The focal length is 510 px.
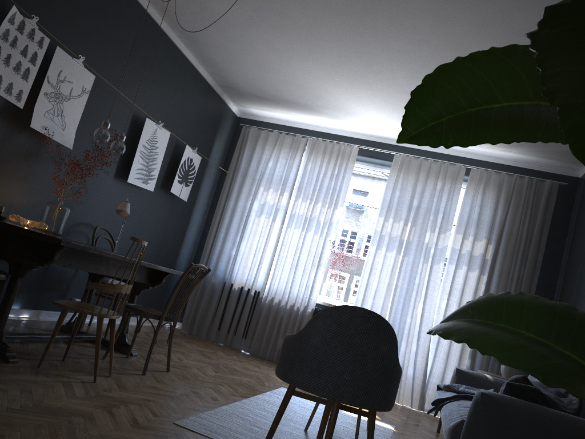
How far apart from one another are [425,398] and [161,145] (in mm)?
3867

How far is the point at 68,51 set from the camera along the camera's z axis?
398 cm

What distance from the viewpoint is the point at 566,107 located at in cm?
36

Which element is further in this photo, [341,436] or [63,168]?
[63,168]

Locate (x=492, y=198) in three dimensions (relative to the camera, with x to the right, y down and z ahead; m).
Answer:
(2.26, -0.33, 5.71)

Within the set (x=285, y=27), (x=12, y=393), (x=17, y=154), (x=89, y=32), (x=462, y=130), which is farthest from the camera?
(x=285, y=27)

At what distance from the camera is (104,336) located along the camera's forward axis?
4295 millimetres

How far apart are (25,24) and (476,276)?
4.80m

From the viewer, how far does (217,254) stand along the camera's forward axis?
21.0 ft

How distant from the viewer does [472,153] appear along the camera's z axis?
6.02m

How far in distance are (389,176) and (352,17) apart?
2437mm

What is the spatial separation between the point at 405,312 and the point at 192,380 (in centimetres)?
279

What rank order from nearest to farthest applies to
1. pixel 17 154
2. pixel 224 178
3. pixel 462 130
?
pixel 462 130 < pixel 17 154 < pixel 224 178

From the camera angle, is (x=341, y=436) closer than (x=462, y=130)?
No

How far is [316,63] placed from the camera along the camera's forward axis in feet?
16.1

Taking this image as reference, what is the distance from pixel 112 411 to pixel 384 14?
3.26 metres

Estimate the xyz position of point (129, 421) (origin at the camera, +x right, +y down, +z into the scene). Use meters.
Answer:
(-0.77, 0.91, 2.38)

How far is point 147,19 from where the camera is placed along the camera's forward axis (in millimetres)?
4764

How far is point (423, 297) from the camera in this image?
5.67 metres

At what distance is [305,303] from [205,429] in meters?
3.49

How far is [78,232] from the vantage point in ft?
14.9

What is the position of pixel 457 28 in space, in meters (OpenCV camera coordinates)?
(1.22, -1.47, 3.75)

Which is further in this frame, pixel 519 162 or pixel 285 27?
pixel 519 162
